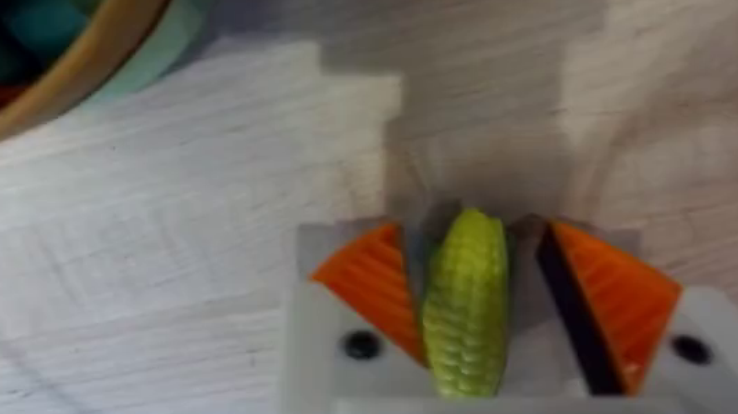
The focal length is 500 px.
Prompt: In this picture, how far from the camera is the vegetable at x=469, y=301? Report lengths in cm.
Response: approximately 17.9 cm

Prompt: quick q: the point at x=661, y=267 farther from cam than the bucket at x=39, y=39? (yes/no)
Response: yes

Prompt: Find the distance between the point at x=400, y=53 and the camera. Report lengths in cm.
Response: approximately 18.3 cm

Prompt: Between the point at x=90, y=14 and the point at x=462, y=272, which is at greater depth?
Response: the point at x=462, y=272

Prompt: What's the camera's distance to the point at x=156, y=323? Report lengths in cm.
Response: approximately 20.5 cm

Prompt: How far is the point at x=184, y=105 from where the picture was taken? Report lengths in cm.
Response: approximately 18.4 cm

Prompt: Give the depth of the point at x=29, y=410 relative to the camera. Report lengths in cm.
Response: approximately 21.3 cm

